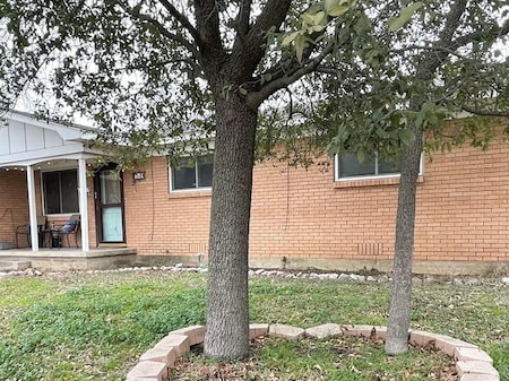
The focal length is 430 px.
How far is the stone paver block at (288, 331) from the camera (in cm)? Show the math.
Endpoints: (268, 328), (303, 334)
Actual size ≈ 30.7 cm
Apparent size = √((303 - 268)² + (334 - 328)²) = 36 px
Depth = focal length · actual size / apparent size = 430 · 30.7 / 36 = 366.7 cm
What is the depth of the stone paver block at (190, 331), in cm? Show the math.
Endpoints: (170, 333), (202, 325)
Actual size ≈ 28.4 cm
Apparent size = √((202 - 170)² + (333 - 325)²) = 33 px
Depth = focal length · actual size / apparent size = 430 · 28.4 / 33 = 370.1 cm
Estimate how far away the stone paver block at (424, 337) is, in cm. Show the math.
Endpoints: (409, 337), (435, 340)
Actual size ≈ 21.5 cm
Apparent size = √((435 - 409)² + (340 - 337)²) = 26 px
Depth = focal length · actual size / apparent size = 430 · 21.5 / 26 = 355.6 cm
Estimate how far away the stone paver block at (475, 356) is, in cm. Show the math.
Endpoints: (454, 354), (492, 359)
Actual size ≈ 27.1 cm
Apparent size = √((492 - 454)² + (359 - 354)²) = 38 px
Depth = focal length · actual size / apparent size = 430 · 27.1 / 38 = 306.7 cm
